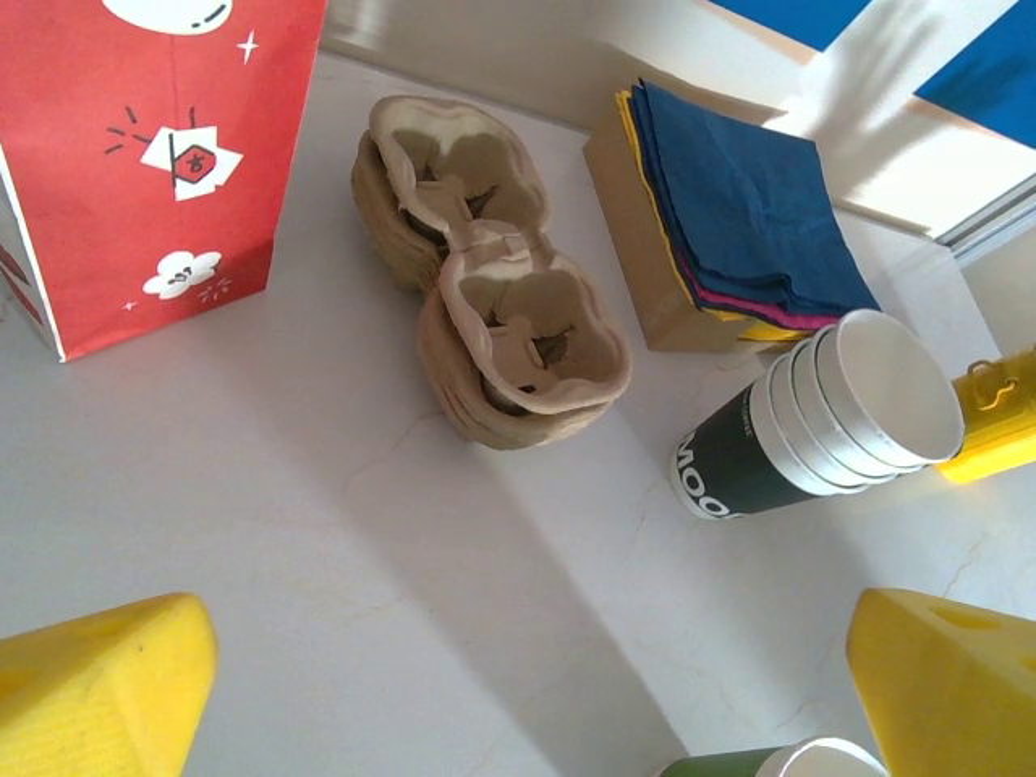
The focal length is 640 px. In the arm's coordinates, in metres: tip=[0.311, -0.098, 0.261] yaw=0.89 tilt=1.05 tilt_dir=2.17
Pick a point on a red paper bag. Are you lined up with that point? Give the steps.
Red paper bag: pixel (152, 112)
Where the gripper would land, going straight down: (291, 718)
Offset right in the image ≈ -0.097 m
Offset up in the image ≈ 0.175 m
Image right, in the arm's axes = (cos(yaw), sin(yaw)) = (cos(0.89), sin(0.89)) = (0.629, 0.777)
Image up, in the arm's axes = (-sin(yaw), cos(yaw)) = (-0.777, 0.629)
Move = offset right · image right + offset up · image up = -0.097 · (0.629, 0.777) + 0.175 · (-0.777, 0.629) = (-0.197, 0.035) m
New position = tip + move = (0.311, -0.098) + (-0.197, 0.035) = (0.114, -0.063) m
Length of the move = √((-0.197)² + 0.035²) = 0.200 m
Lined up (within 0.02 m)? 0.200 ≥ 0.02, so no
